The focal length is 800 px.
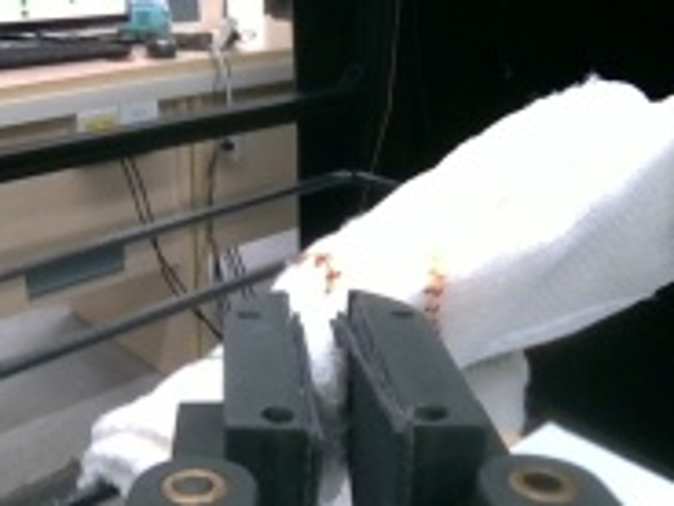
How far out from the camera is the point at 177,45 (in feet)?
5.406

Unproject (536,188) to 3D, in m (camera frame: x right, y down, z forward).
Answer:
(0.038, -0.012, 0.161)

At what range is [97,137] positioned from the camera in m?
1.063

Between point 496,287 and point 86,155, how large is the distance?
0.992 m

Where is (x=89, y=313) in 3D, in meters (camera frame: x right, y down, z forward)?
(-0.649, 0.157, 2.018)

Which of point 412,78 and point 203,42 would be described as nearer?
point 412,78

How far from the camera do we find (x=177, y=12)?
7.100 feet

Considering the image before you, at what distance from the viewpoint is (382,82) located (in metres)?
1.413

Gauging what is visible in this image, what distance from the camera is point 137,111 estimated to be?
1.449 meters

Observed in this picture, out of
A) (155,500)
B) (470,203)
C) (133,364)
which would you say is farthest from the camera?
(133,364)

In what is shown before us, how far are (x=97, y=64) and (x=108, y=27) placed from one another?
24.9 cm

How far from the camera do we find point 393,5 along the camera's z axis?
1.373m

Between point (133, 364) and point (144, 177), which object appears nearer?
point (144, 177)

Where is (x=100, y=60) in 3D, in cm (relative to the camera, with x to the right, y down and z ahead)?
(-45.9, -37.2, 152.4)

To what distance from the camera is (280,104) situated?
1.278m

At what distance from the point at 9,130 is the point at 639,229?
1.288 m

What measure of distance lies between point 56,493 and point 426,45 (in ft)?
3.463

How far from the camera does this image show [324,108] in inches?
53.62

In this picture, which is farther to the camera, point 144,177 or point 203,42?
point 203,42

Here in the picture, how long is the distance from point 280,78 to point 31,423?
898 millimetres

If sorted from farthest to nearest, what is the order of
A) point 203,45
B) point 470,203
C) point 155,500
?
1. point 203,45
2. point 470,203
3. point 155,500

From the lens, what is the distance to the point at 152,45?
1.549 m

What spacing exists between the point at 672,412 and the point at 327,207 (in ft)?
2.222
